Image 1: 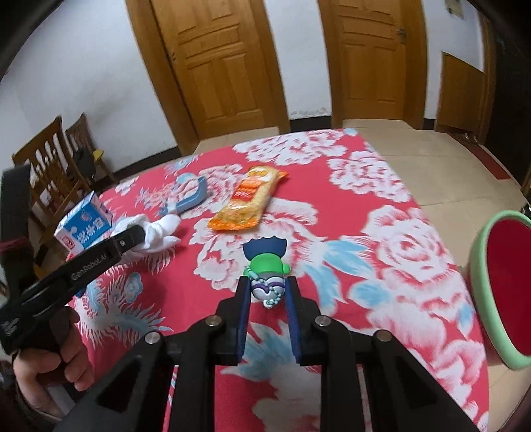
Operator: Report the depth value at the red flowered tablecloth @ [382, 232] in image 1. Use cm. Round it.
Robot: 17 centimetres
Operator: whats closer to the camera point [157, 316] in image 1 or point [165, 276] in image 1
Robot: point [157, 316] in image 1
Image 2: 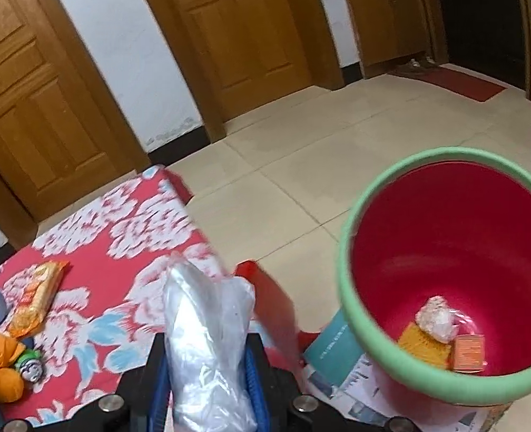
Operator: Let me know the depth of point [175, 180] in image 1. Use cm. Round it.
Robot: 31 centimetres
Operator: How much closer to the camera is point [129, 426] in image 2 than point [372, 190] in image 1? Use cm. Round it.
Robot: 15 centimetres
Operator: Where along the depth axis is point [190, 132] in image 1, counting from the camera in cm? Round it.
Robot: 167 centimetres
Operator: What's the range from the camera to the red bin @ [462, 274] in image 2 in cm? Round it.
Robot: 38 centimetres
